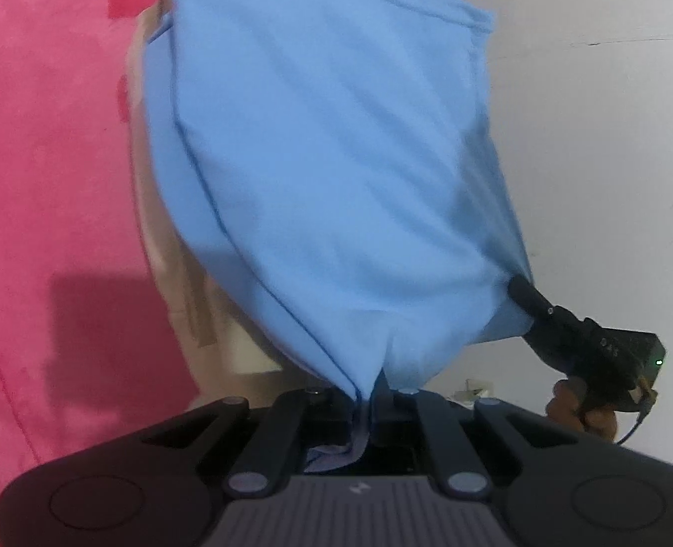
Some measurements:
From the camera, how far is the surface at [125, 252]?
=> Its depth is about 22.0cm.
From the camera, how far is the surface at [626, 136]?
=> Its depth is about 60.1cm.
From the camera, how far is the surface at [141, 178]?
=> Its depth is about 22.6cm.
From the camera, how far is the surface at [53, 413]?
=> Its depth is about 17.7cm.
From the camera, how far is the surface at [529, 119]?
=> Its depth is about 75.1cm.
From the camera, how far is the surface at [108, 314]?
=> Its depth is about 21.1cm.
